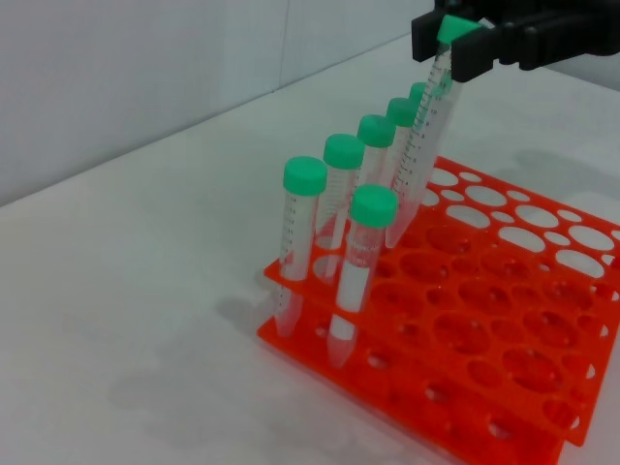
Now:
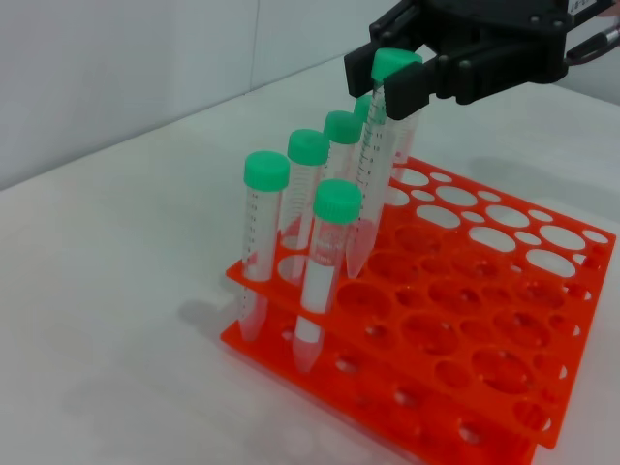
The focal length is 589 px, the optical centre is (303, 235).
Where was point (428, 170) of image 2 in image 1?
[457, 170]
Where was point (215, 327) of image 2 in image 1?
[252, 323]
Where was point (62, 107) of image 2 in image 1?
[102, 107]
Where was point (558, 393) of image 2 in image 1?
[586, 392]
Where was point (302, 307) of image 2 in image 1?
[337, 306]
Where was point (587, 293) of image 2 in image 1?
[615, 293]
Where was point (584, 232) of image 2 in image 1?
[613, 232]
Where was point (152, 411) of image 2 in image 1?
[194, 402]
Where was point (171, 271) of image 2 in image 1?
[208, 268]
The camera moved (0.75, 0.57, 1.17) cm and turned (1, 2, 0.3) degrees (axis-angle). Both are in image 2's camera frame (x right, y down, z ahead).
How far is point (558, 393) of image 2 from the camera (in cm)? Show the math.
Same point in image 1: (586, 392)
Lens distortion: small
With the camera's turn undone = (586, 392) rotated by (-1, -2, -0.3) degrees = (563, 399)
Parallax in y = 399 − 393 = 6 px, too small to triangulate
Depth by eye ≈ 26.1 cm
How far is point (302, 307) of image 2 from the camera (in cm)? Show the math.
Same point in image 1: (337, 306)
Lens distortion: small
With the camera's turn undone = (337, 306) rotated by (-1, -2, -0.3) degrees = (317, 316)
Parallax in x = 317 − 302 = 15 px
Pixels from centre = 317 − 303 = 14 px
Depth = (focal length × move right − pixels from centre × move ahead) ÷ parallax = (589 × 0.75 − 14 × 1.17) ÷ 15 = (441.75 − 16.38) ÷ 15 = 425.37 ÷ 15 = 28.4 cm
